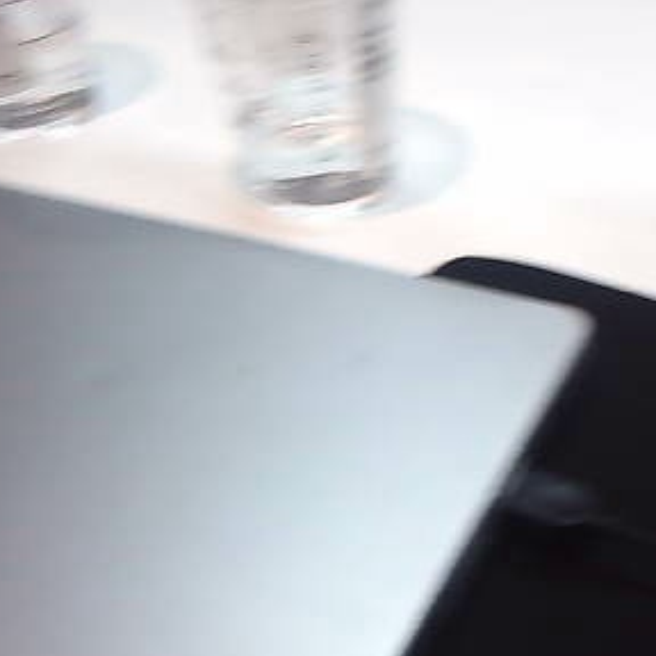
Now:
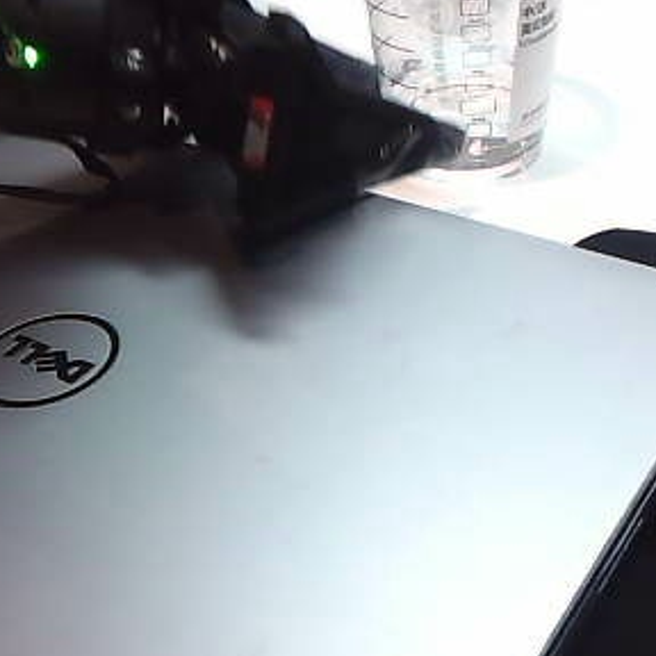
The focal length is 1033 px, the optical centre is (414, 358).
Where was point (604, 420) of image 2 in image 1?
[452, 442]
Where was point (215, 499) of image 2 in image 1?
[66, 549]
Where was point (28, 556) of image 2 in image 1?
out of view
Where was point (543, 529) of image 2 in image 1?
[393, 553]
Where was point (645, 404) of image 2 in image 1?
[490, 424]
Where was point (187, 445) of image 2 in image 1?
[38, 496]
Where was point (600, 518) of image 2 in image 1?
[447, 538]
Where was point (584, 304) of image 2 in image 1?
[432, 331]
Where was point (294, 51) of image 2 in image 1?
moved
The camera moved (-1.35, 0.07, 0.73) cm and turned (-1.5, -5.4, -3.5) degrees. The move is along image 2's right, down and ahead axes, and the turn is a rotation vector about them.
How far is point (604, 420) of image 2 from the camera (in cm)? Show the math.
In image 1: (452, 442)
Lens distortion: small
With the camera's turn undone = (452, 442) rotated by (1.5, 5.4, 3.5) degrees = (545, 421)
Disparity in x = 545 − 604 = -59 px
Pixels from centre = 545 − 414 = 131 px
Depth = (focal length × move right − pixels from centre × move ahead) / disparity = (1033 × (-1.35) − 131 × 0.73) / (-59) = (-1394.55 − 95.63) / (-59) = -1490.18 / (-59) = 25.3 cm
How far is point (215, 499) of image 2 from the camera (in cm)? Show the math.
In image 1: (66, 549)
Lens distortion: small
With the camera's turn undone = (66, 549) rotated by (1.5, 5.4, 3.5) degrees = (163, 498)
Disparity in x = 163 − 215 = -52 px
Pixels from centre = 163 − 414 = -251 px
Depth = (focal length × move right − pixels from centre × move ahead) / disparity = (1033 × (-1.35) − (-251) × 0.73) / (-52) = (-1394.55 − (-183.23)) / (-52) = -1211.32 / (-52) = 23.3 cm
